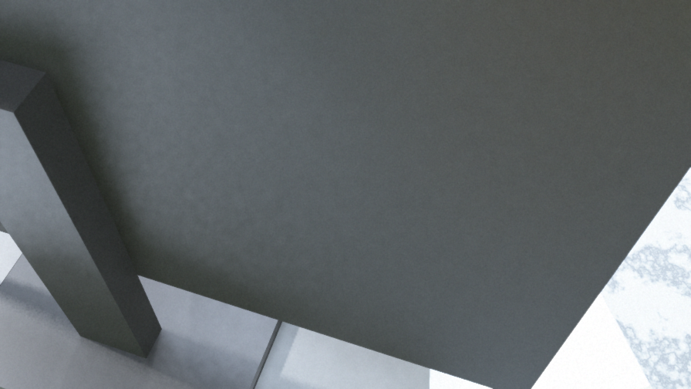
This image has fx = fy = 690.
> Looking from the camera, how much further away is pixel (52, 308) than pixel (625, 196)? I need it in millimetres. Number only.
280
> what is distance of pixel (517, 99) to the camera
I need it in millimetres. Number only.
230
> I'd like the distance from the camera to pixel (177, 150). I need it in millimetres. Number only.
322
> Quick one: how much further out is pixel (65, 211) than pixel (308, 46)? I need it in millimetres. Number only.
109
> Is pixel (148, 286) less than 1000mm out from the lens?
Yes
